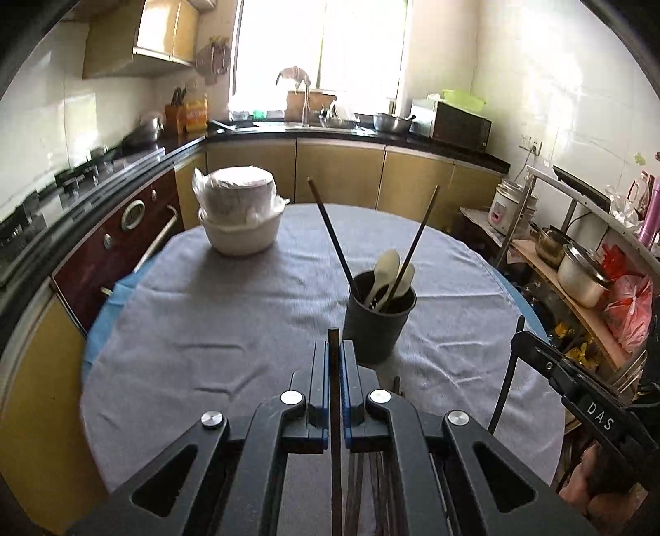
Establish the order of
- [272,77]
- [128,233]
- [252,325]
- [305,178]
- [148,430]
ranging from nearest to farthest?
[148,430] < [252,325] < [128,233] < [305,178] < [272,77]

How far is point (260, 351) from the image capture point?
0.33m

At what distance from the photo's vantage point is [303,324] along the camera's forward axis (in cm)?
37.5

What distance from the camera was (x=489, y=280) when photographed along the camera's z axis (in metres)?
0.51

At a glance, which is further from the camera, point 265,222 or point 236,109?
point 236,109

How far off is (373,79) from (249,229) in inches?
64.38

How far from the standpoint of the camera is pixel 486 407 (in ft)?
0.90

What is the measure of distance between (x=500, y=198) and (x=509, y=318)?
885 millimetres

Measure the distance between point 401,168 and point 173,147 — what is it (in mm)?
1053

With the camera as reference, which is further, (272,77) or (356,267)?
(272,77)

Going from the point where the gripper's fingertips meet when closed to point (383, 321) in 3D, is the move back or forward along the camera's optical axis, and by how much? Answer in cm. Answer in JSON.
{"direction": "forward", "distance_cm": 14.3}

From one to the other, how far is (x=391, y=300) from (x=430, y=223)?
1244 mm

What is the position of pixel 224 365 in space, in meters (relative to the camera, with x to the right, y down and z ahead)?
(-0.140, 0.109, 0.304)

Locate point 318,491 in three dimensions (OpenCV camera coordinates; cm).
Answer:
(-1.2, 21.5, 19.6)

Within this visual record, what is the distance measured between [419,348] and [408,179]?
108.7 cm

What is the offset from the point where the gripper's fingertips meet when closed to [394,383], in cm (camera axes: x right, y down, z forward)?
(8.5, 9.7, 17.7)

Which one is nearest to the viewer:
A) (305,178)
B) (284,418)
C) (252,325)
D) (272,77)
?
(284,418)

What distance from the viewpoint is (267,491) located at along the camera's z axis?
0.140 ft

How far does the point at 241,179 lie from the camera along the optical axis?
1.382 ft

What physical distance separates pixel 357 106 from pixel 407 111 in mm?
363

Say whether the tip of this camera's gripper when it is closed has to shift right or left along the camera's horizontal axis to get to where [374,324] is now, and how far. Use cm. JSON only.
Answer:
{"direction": "right", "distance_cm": 5.1}

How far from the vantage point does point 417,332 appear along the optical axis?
381 millimetres

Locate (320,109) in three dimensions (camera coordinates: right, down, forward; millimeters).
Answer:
(-58, -1090, 1323)

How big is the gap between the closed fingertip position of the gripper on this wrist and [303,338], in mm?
231

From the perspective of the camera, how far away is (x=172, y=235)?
0.66 m

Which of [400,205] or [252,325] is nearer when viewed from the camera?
[252,325]

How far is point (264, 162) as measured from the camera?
1.04m
